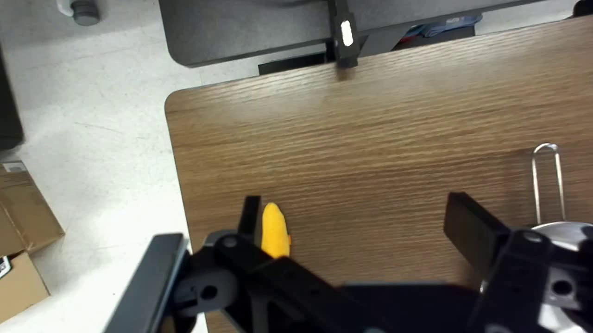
1. Give the depth of the surface at 35,281 relative to the camera.
950 mm or so.
2. As seen in the photo, which lies farther from the camera: the surface at 541,129 or the surface at 41,224?
The surface at 41,224 sits farther back.
3. So how far is the surface at 399,130 from the surface at 541,129?
roughly 124 mm
4. How far does the surface at 106,77 sit from the surface at 418,195?
Straight line: 1043 mm.
